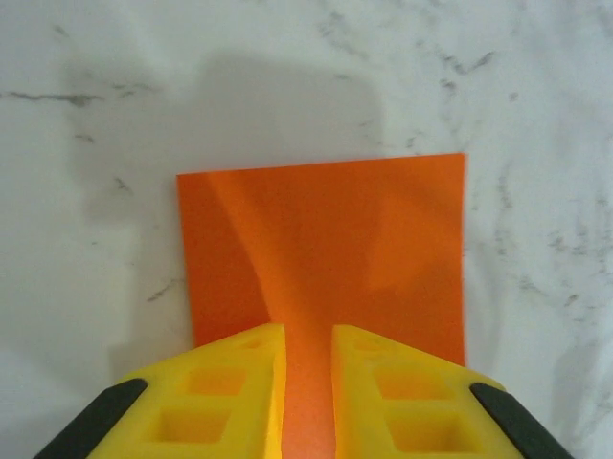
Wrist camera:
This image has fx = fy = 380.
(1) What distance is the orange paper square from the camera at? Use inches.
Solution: ~4.3 inches
